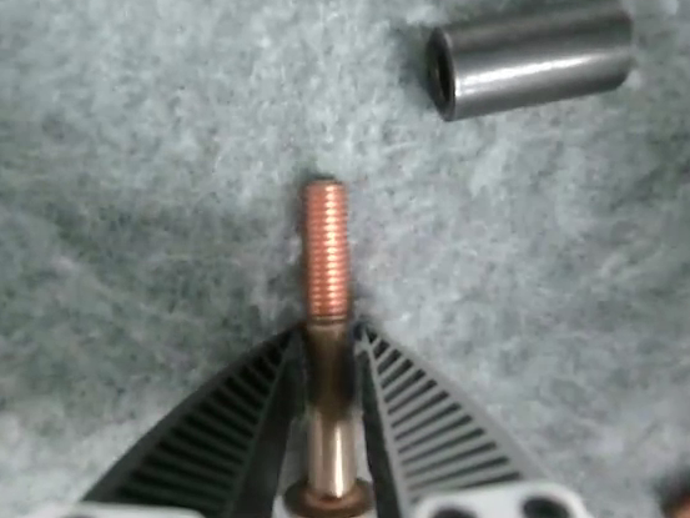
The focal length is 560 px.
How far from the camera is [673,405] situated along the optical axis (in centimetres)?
12.4

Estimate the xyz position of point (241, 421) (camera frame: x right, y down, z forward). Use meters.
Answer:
(-0.018, 0.029, 0.099)

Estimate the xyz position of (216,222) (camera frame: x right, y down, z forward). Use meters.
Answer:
(-0.027, -0.008, 0.119)

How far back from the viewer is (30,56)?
0.376ft

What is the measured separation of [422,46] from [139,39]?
58 millimetres

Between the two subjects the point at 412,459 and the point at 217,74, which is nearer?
the point at 412,459

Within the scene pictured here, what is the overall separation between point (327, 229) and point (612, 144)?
6.2cm

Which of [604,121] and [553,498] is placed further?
[604,121]

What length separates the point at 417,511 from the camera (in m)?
0.08

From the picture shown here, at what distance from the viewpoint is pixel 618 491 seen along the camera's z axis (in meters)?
0.13

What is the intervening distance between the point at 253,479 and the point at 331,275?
0.04 meters

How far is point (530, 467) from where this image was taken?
0.08 metres

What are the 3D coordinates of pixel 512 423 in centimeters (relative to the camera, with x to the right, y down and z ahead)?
(3.7, 3.6, 12.4)

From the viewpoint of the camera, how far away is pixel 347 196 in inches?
4.67

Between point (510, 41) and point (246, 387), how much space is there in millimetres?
81

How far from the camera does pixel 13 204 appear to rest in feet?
0.39

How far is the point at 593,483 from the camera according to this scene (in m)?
0.13

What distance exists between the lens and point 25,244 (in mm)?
118

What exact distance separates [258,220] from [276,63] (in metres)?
0.03
